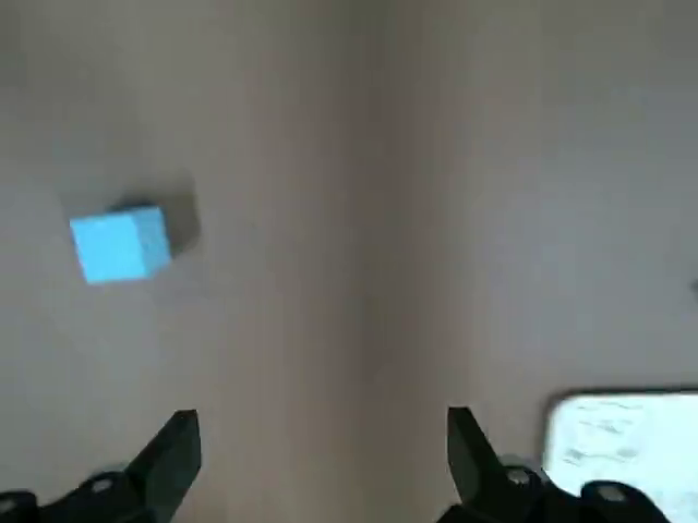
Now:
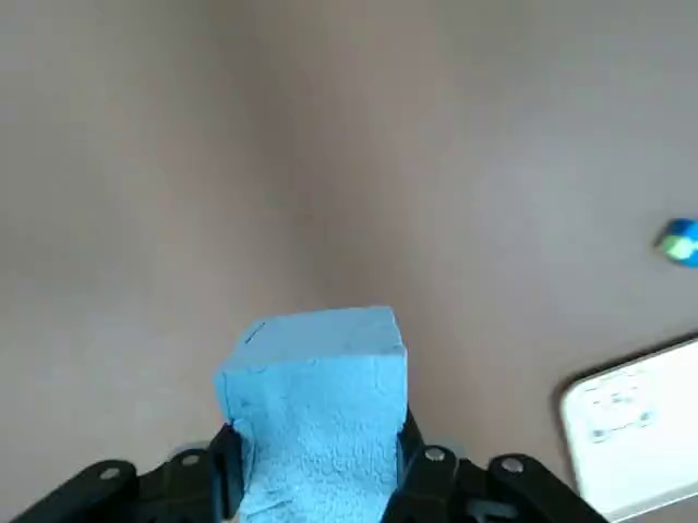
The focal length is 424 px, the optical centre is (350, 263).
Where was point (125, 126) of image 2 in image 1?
out of view
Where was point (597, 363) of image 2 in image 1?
[599, 384]
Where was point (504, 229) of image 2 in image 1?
[561, 219]
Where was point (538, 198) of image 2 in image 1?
[604, 200]
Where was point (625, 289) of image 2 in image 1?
[653, 320]
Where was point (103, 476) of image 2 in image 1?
on the gripper
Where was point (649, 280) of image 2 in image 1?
[679, 319]
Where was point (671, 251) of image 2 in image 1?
out of view
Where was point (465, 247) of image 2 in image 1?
[516, 225]
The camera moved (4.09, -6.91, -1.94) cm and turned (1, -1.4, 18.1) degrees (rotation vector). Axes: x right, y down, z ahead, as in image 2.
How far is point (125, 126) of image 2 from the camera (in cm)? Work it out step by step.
Same point in image 1: out of view, so can't triangulate
Estimated depth ≈ 39.6 cm
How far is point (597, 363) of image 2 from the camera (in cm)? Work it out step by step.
Same point in image 1: (599, 384)
Lens distortion: small
Corrected for the turn = (599, 384) rotated by (-1, 1.4, -18.1) degrees = (641, 307)
Parallax in y = 307 − 363 = -56 px
Pixels from centre = 307 − 263 = 44 px
Depth = (focal length × move down − pixels from centre × move ahead) / parallax = (424 × (-6.91) − 44 × (-1.94)) / (-56) = (-2929.84 − (-85.36)) / (-56) = -2844.48 / (-56) = 50.8 cm
